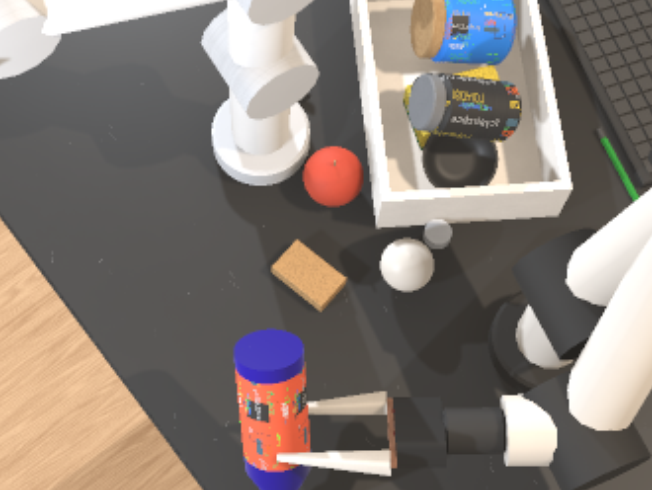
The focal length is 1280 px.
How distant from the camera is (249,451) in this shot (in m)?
1.219

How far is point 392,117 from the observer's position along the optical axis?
1.479 meters

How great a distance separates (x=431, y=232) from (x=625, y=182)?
8.90 inches

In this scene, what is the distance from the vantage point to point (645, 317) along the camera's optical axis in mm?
1119

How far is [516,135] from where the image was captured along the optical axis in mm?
1477

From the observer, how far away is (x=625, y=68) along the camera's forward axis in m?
1.498

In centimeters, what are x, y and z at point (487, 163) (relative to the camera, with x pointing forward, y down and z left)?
(144.3, -9.2, -17.7)

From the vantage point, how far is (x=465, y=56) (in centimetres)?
143.9

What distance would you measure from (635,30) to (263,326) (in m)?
0.559

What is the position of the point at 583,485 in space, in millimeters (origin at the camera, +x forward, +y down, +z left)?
(1190, 214, -228)

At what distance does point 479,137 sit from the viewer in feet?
4.540

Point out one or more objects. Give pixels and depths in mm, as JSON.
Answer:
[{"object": "bottle", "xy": [273, 415], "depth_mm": 1183}, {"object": "jar", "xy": [465, 107], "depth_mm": 1350}, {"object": "bowl", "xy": [459, 161], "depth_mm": 1447}, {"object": "keyboard", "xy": [619, 28], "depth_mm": 1517}]

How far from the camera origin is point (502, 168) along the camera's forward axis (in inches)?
57.53
